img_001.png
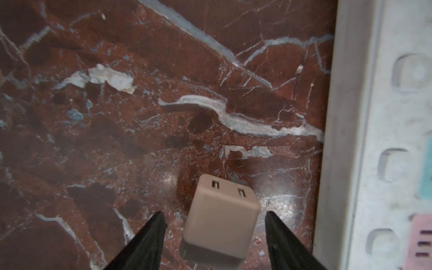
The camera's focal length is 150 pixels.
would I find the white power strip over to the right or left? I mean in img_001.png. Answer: Right
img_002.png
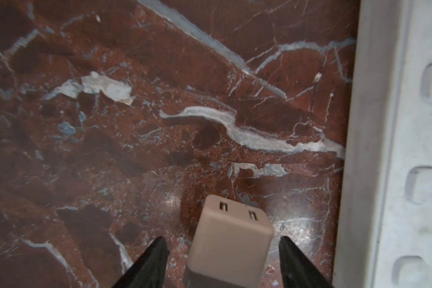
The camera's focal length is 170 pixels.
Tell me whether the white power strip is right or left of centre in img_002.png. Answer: Right
